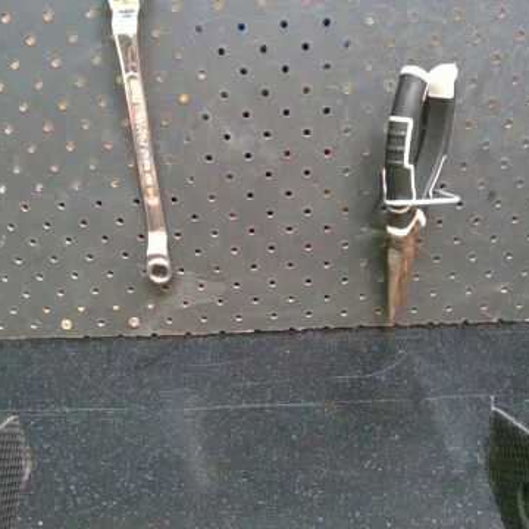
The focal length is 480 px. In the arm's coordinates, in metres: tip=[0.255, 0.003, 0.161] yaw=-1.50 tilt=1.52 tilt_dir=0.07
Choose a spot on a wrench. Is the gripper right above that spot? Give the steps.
Wrench: pixel (140, 147)
Spot straight below the gripper: below the image
Offset right in the image ≈ -0.082 m
Offset up in the image ≈ 0.234 m
Image right, in the arm's axes = (cos(yaw), sin(yaw)) = (cos(-1.50), sin(-1.50)) = (0.071, -0.997)
Image up, in the arm's axes = (-sin(yaw), cos(yaw)) = (0.997, 0.071)
Move = offset right × image right + offset up × image up = -0.082 × (0.071, -0.997) + 0.234 × (0.997, 0.071) = (0.227, 0.098) m
New position = tip + move = (0.255, 0.003) + (0.227, 0.098) = (0.482, 0.101) m
Length of the move = √(0.227² + 0.098²) = 0.247 m
Lined up (within 0.02 m)? 0.247 ≥ 0.02, so no
